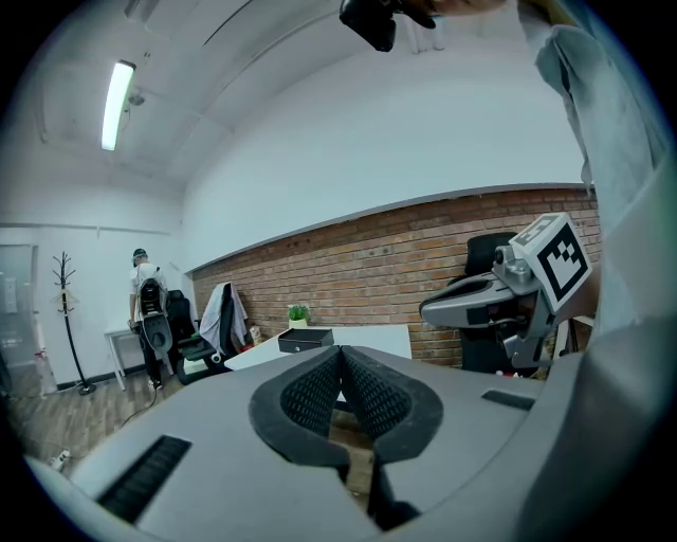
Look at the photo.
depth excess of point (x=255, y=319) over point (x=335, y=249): 14.8 inches.
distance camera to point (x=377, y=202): 32.4 inches.
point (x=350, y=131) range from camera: 34.1 inches.
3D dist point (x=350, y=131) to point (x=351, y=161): 9.8 inches.
